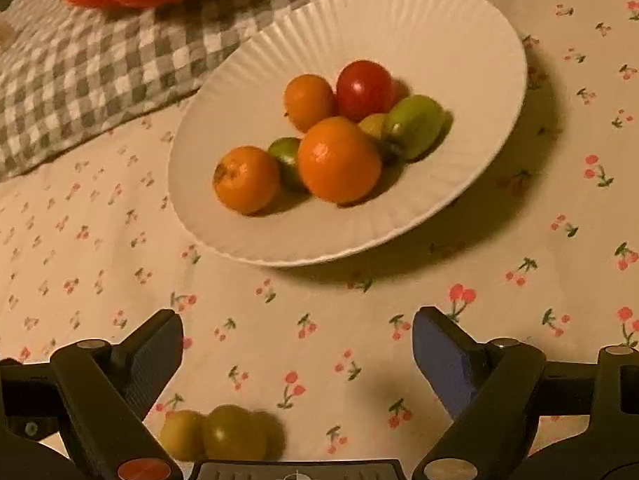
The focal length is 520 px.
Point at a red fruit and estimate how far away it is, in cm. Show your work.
Pixel: (364, 87)
Edges: (336, 99), (392, 78)
Apparent size = √((392 − 336)² + (99 − 78)²) = 60 px
True size ≈ 3.4 cm
Depth = focal length × true size / apparent size = 520 × 3.4 / 60 = 29.5 cm
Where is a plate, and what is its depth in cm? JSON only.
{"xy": [474, 37], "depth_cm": 27.2}
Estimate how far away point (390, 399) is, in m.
0.206
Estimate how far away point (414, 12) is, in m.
0.309
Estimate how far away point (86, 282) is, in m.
0.344
